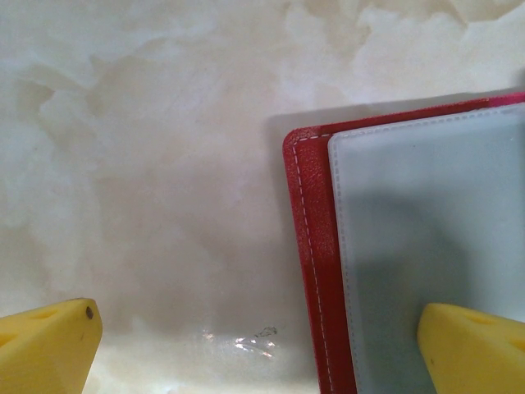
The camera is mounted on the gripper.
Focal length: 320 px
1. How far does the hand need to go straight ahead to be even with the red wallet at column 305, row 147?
0.023 m
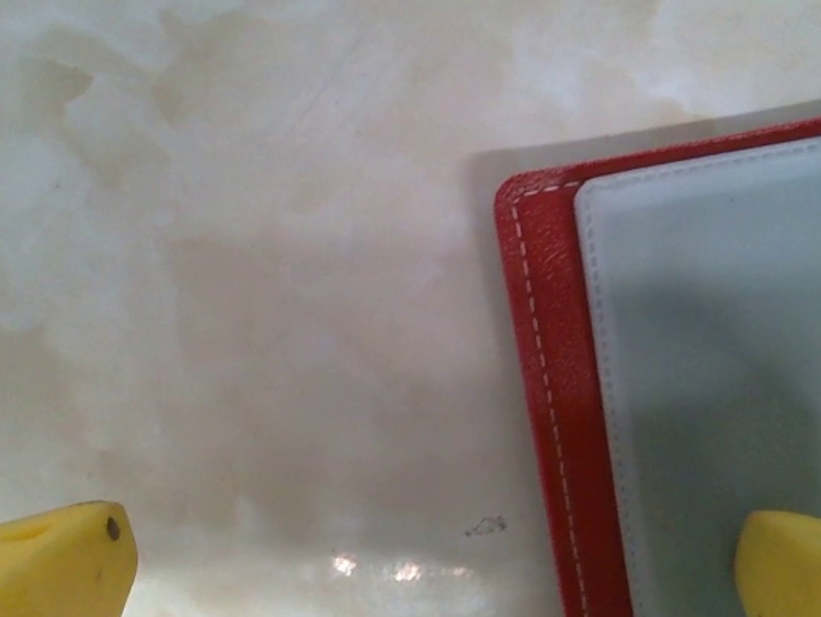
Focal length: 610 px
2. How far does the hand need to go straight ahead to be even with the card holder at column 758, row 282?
0.019 m
